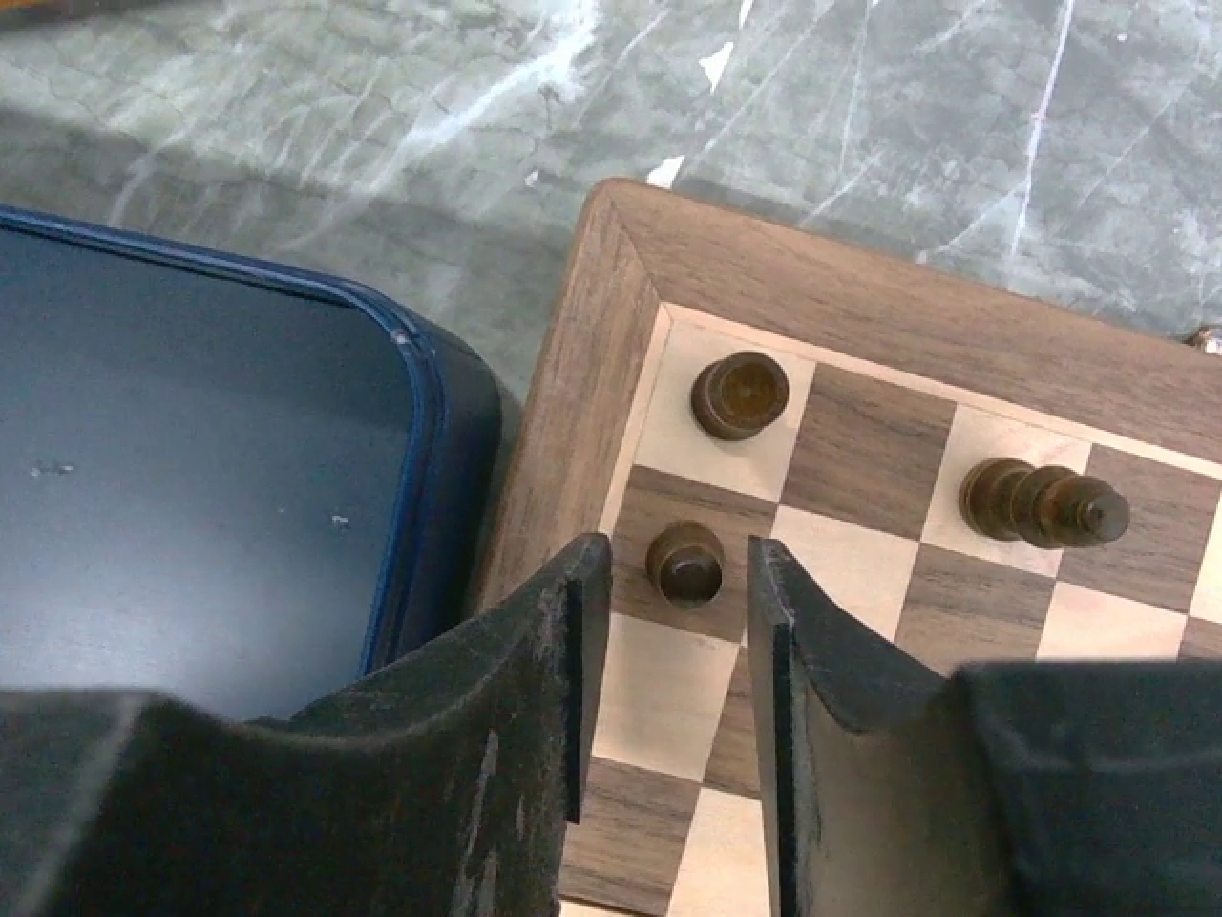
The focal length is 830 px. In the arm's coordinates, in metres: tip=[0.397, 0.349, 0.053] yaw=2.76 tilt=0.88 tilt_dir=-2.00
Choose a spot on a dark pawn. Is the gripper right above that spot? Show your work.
Dark pawn: at (686, 562)
Going straight down, the gripper lands at: (676, 551)
Offset right in the picture ≈ 0.002 m
Offset up in the picture ≈ -0.002 m
Picture right, in the arm's axes = (cos(yaw), sin(yaw)) = (cos(2.76), sin(2.76)) = (-0.928, 0.372)
Picture up, in the arm's axes = (-sin(yaw), cos(yaw)) = (-0.372, -0.928)
Move = offset right × picture right + offset up × picture up = 0.002 × (-0.928, 0.372) + (-0.002) × (-0.372, -0.928) = (-0.001, 0.003) m
New position = tip + move = (0.397, 0.349) + (-0.001, 0.003) = (0.396, 0.352) m
Distance to move = √((-0.001)² + 0.003²) = 0.003 m
Lined up (within 0.02 m)? 0.003 < 0.02, so yes
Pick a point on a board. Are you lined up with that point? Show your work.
Board: at (1032, 354)
Going straight down, the gripper lands at: (676, 551)
Offset right in the picture ≈ 0.075 m
Offset up in the picture ≈ 0.040 m
Picture right, in the arm's axes = (cos(yaw), sin(yaw)) = (cos(2.76), sin(2.76)) = (-0.928, 0.372)
Picture up, in the arm's axes = (-sin(yaw), cos(yaw)) = (-0.372, -0.928)
Move = offset right × picture right + offset up × picture up = 0.075 × (-0.928, 0.372) + 0.040 × (-0.372, -0.928) = (-0.084, -0.009) m
New position = tip + move = (0.397, 0.349) + (-0.084, -0.009) = (0.313, 0.340) m
Distance to move = √((-0.084)² + (-0.009)²) = 0.084 m
Lined up (within 0.02 m)? 0.084 ≥ 0.02, so no
